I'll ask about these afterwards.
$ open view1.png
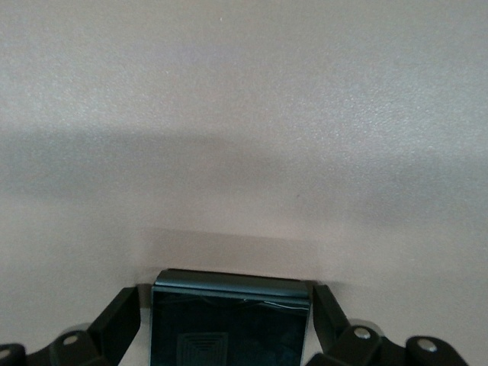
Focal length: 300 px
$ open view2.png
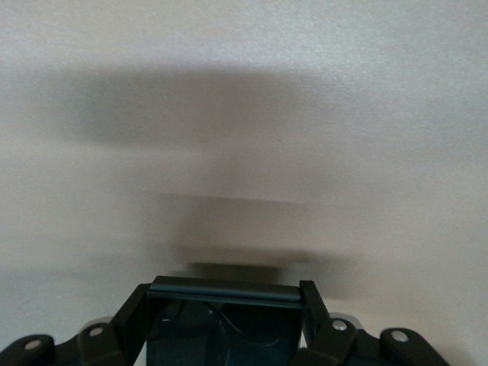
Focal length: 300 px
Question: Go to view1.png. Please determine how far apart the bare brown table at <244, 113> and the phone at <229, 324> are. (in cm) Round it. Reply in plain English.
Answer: The segment joining the bare brown table at <244, 113> and the phone at <229, 324> has a length of 10 cm.

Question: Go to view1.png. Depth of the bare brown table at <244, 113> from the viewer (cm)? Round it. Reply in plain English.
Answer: Looking through the camera, the bare brown table at <244, 113> is about 13 cm away.

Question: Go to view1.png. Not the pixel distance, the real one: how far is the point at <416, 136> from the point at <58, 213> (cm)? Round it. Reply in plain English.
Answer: distance from the point at <416, 136> to the point at <58, 213> is roughly 17 cm

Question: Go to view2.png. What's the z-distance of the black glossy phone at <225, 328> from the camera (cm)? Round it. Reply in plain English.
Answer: The camera sees the black glossy phone at <225, 328> at a depth of 13 cm.

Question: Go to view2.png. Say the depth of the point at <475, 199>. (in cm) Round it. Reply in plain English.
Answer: The range from the camera to the point at <475, 199> is 14 cm.

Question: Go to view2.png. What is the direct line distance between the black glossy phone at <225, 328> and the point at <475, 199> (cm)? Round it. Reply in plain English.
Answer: A straight line from the black glossy phone at <225, 328> to the point at <475, 199> would be 14 cm long.

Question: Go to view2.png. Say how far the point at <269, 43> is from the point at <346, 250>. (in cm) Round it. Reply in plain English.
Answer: The direct distance between the point at <269, 43> and the point at <346, 250> works out to 11 cm.

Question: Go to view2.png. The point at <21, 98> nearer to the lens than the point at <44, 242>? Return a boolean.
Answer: true

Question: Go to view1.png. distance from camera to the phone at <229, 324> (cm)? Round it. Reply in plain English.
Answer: The depth of the phone at <229, 324> is 13 cm.

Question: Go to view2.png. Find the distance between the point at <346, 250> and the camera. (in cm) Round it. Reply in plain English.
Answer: Measured from the camera, the point at <346, 250> is 15 cm away.

